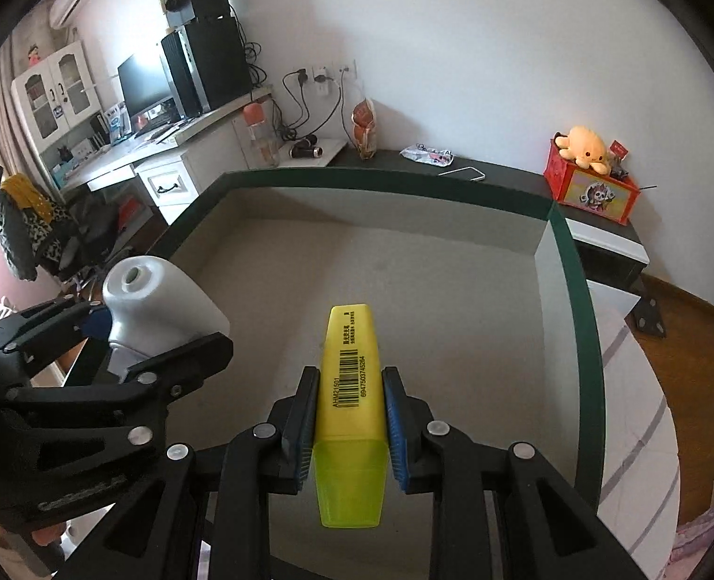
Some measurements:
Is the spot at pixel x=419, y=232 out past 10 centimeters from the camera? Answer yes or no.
yes
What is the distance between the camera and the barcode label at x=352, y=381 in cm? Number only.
10.4
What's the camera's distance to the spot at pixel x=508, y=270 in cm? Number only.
19.0
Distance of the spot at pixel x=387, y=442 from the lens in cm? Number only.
8.5
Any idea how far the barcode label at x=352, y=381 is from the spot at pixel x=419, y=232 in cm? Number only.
14.8
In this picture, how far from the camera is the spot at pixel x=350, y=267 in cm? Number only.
20.8
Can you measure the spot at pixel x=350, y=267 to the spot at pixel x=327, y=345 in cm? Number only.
9.5
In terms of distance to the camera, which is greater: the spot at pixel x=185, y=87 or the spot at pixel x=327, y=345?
spot at pixel x=185, y=87
